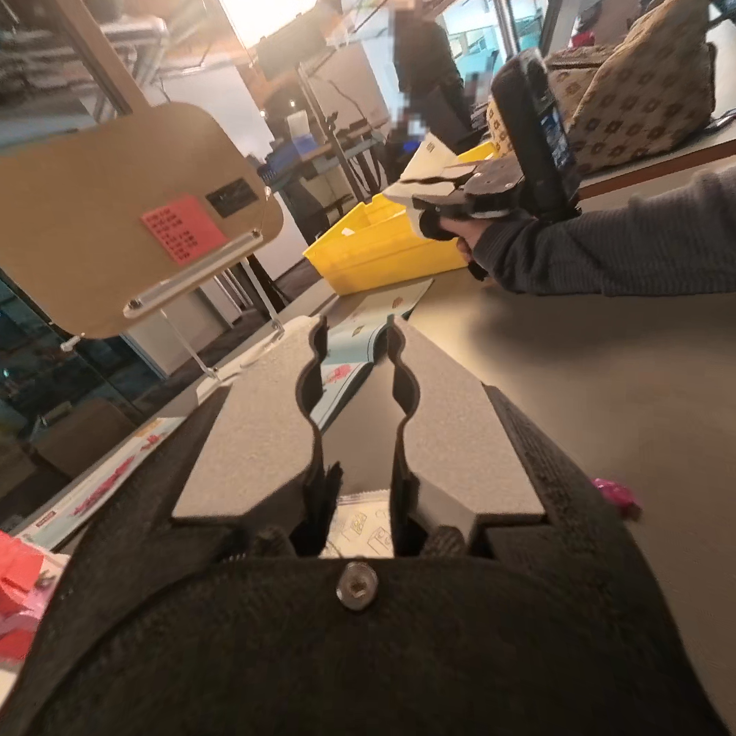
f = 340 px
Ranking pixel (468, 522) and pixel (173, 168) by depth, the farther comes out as pixel (173, 168).
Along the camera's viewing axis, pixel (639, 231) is 0.24 metres out.
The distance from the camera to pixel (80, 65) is 2.94 metres.
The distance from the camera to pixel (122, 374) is 3.73 metres.
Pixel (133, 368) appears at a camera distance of 3.79 metres.
